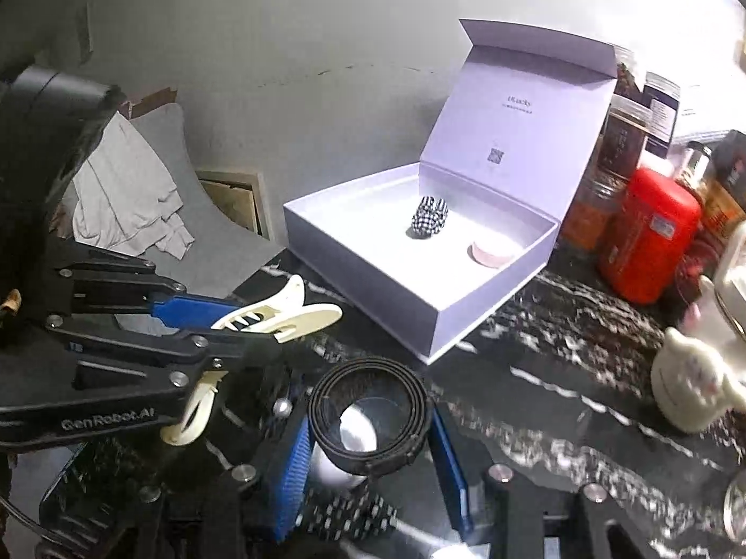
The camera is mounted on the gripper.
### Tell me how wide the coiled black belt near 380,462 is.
Close to 4.1 cm.

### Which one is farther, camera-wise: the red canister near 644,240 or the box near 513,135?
That's the box.

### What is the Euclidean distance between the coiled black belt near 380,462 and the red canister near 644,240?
The distance is about 36.9 cm.

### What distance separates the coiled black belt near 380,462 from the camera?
Around 9.8 cm.

